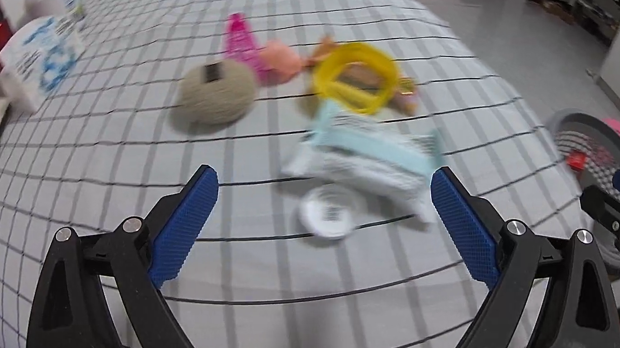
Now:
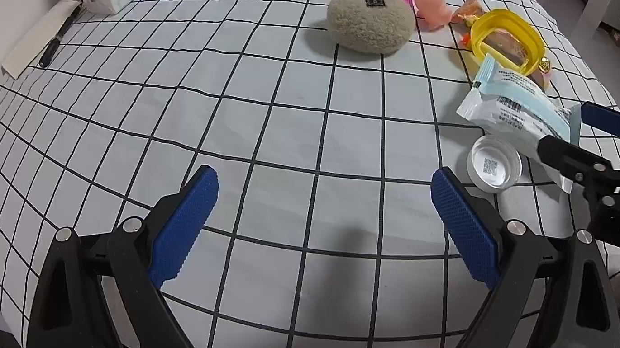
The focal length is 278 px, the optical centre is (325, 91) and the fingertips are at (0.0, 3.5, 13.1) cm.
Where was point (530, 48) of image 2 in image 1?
[385, 74]
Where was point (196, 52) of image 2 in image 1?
[93, 146]
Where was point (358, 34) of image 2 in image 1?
[204, 110]
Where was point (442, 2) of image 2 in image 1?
[288, 51]
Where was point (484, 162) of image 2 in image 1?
[323, 211]
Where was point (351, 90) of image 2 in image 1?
[201, 162]
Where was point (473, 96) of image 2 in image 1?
[305, 150]
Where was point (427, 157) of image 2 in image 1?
[264, 214]
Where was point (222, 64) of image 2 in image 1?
[110, 155]
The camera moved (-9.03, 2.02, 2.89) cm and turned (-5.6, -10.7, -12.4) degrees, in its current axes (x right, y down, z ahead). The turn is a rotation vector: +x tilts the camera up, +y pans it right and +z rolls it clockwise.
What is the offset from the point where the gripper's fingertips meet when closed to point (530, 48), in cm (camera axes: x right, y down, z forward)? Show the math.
Same point in image 1: (385, 74)
Lens distortion: too large to triangulate
Estimated depth ≈ 21.5 cm
Right of the camera ≈ 20.0 cm
Down from the camera ≈ -4.3 cm
Offset = (right, down, depth) - fingertips = (20.0, -4.3, 21.5) - (0.0, 3.5, 13.1) = (20.0, -7.8, 8.4) cm
Would the fingertips close on that exact spot? no
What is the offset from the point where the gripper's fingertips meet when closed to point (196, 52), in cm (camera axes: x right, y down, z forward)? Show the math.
Same point in image 1: (93, 146)
Lens distortion: too large to triangulate
Estimated depth ≈ 22.8 cm
Right of the camera ≈ -11.5 cm
Down from the camera ≈ -3.5 cm
Offset = (right, down, depth) - fingertips = (-11.5, -3.5, 22.8) - (0.0, 3.5, 13.1) = (-11.5, -7.0, 9.7) cm
Would the fingertips close on that exact spot? no
